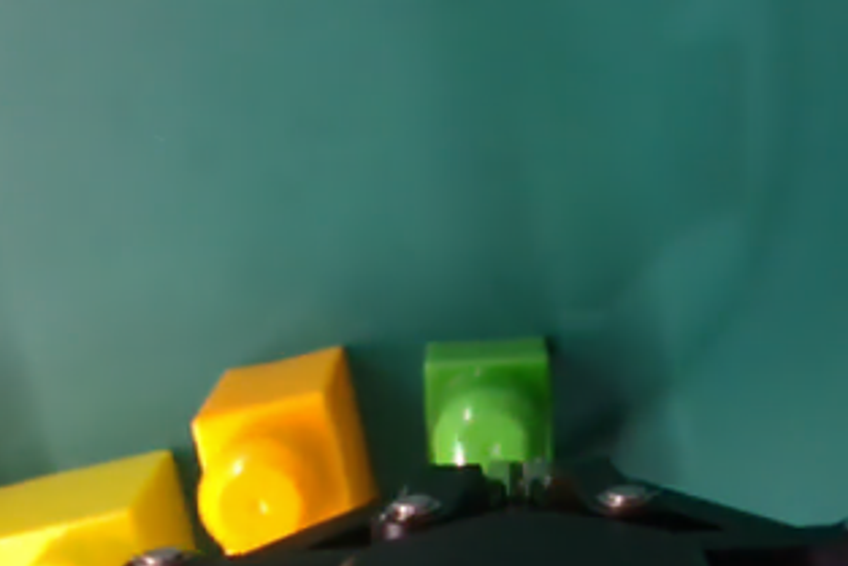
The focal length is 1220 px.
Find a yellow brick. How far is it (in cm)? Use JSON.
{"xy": [14, 553], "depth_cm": 28.5}
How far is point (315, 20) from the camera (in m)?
0.306
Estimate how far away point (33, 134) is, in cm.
30.7
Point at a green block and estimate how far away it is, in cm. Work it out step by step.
Location: (489, 377)
Edges: (426, 402), (551, 402)
Apparent span = 551 − 426 = 125 px
Actual span ≈ 3.1 cm
Depth = focal length × actual span / apparent span = 1220 × 3.1 / 125 = 30.3 cm
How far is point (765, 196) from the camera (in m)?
0.319
